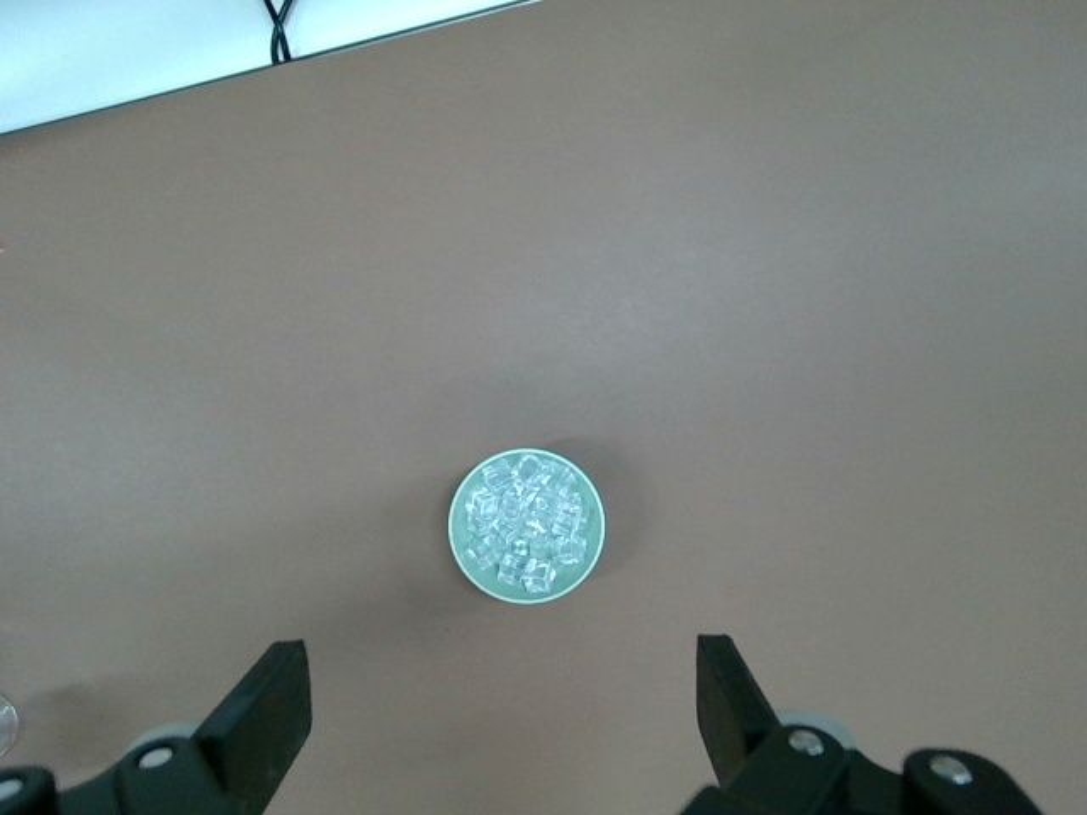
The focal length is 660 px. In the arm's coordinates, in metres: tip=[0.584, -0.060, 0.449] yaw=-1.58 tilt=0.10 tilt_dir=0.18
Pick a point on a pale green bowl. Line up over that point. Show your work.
Pale green bowl: pixel (525, 525)
Spot straight below the gripper: (539, 469)
Gap right in the image ≈ -0.014 m
Gap up in the image ≈ -0.050 m
Image right, in the arm's axes = (cos(yaw), sin(yaw)) = (cos(-1.58), sin(-1.58)) = (-0.009, -1.000)
Image up, in the arm's axes = (-sin(yaw), cos(yaw)) = (1.000, -0.009)
Move = gap right × image right + gap up × image up = -0.014 × (-0.009, -1.000) + (-0.050) × (1.000, -0.009) = (-0.050, 0.014) m
Target = tip + move = (0.584, -0.060) + (-0.050, 0.014) = (0.534, -0.046) m
Length of the move = √((-0.050)² + 0.014²) = 0.052 m
Lined up already (within 0.02 m)? 0.052 ≥ 0.02, so no
